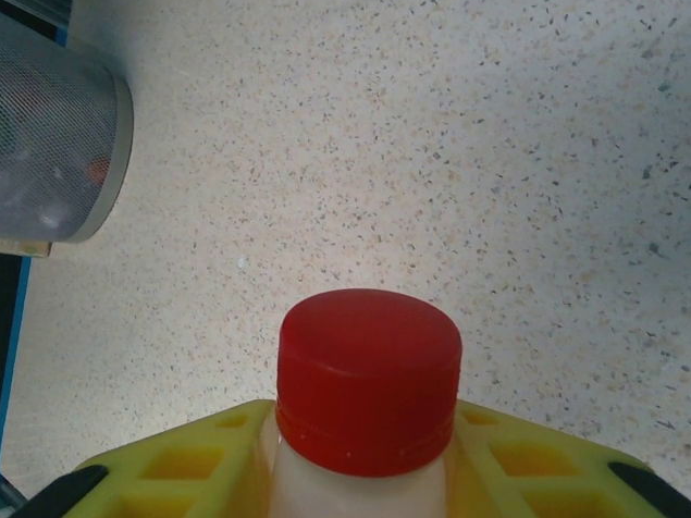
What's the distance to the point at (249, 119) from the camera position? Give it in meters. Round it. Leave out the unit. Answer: 0.34
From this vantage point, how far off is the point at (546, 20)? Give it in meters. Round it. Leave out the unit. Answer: 0.21
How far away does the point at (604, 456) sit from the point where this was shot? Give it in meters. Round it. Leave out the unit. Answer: 0.06
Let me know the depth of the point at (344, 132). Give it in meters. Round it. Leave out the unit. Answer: 0.28
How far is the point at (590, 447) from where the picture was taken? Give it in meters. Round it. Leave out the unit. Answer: 0.07
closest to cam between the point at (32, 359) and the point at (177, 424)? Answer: point at (177, 424)
